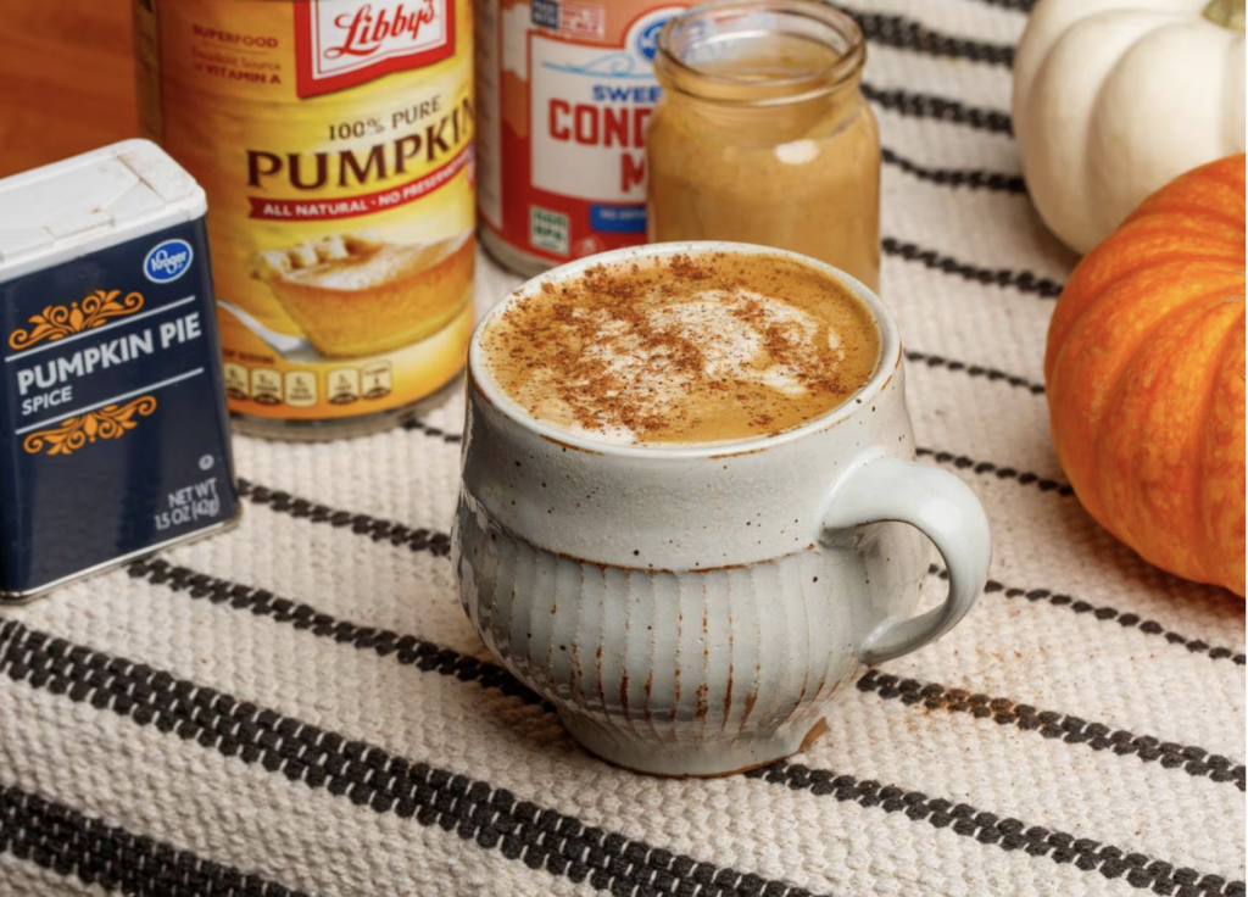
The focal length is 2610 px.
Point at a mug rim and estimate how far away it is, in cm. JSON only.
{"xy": [689, 450], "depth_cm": 51.4}
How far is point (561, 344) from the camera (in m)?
0.558
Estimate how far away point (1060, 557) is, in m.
0.655
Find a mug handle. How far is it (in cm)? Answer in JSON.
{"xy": [936, 523], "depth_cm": 51.6}
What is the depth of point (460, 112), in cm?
67.7
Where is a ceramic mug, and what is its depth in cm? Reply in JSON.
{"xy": [707, 561], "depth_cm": 52.3}
